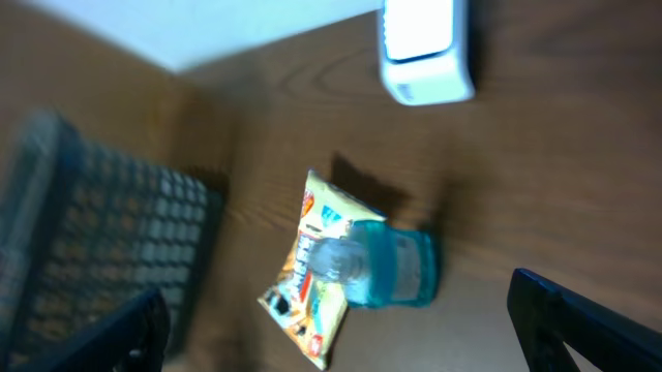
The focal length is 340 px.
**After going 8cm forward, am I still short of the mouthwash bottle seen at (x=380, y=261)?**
yes

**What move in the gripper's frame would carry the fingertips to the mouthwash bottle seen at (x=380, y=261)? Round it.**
right 4cm / down 9cm / forward 14cm

